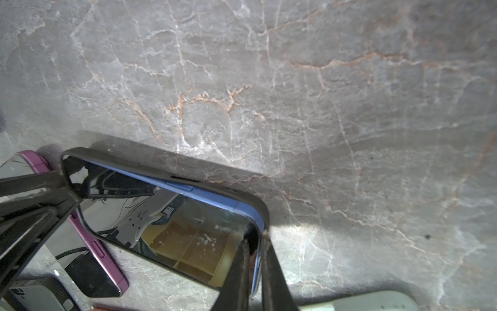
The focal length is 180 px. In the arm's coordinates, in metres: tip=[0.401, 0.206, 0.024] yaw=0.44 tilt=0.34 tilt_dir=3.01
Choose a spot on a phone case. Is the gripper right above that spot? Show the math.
Phone case: at (139, 169)
Going straight down, the gripper lands at: (255, 242)
Error right in the image: about -0.075 m
Error up in the image: about 0.032 m
Image right, in the arm's axes = (cos(yaw), sin(yaw)) = (cos(0.44), sin(0.44)) = (0.905, 0.426)
Image up, in the arm's axes = (-sin(yaw), cos(yaw)) = (-0.426, 0.905)
Move = error right * image right + error up * image up = -0.075 * (0.905, 0.426) + 0.032 * (-0.426, 0.905) = (-0.082, -0.003) m
Goal = tip + move = (0.401, 0.206) + (-0.082, -0.003) = (0.319, 0.203) m
Distance to move = sqrt((-0.082)^2 + (-0.003)^2) = 0.082 m
Lined up (within 0.02 m)? 0.082 >= 0.02, so no
